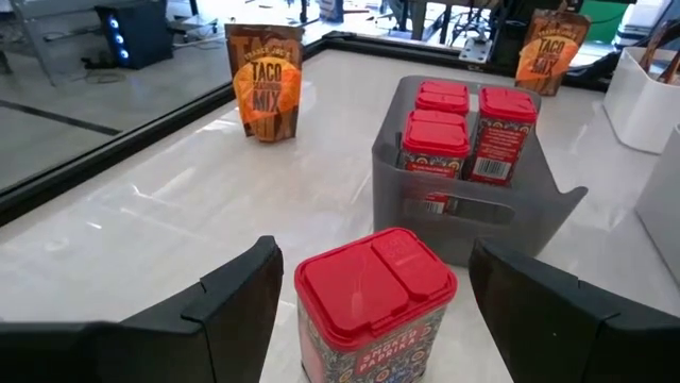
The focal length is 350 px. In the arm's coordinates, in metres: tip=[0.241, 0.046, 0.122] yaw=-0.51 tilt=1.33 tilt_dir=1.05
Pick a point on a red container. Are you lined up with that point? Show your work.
Red container: at (371, 303)
Where the gripper would land if lowered straight down: (366, 323)
Offset right in the picture: about 0.003 m
Offset up in the picture: about 0.007 m
Picture right, in the arm's axes = (cos(yaw), sin(yaw)) = (cos(-0.51), sin(-0.51)) = (0.873, -0.488)
Picture up, in the arm's axes = (-sin(yaw), cos(yaw)) = (0.488, 0.873)
Move = offset right * picture right + offset up * picture up = 0.003 * (0.873, -0.488) + 0.007 * (0.488, 0.873) = (0.006, 0.005) m
Target = tip + move = (0.241, 0.046) + (0.006, 0.005) = (0.247, 0.051) m
Distance to move = sqrt(0.006^2 + 0.005^2) = 0.008 m
Lined up (within 0.02 m)? 0.008 < 0.02, so yes
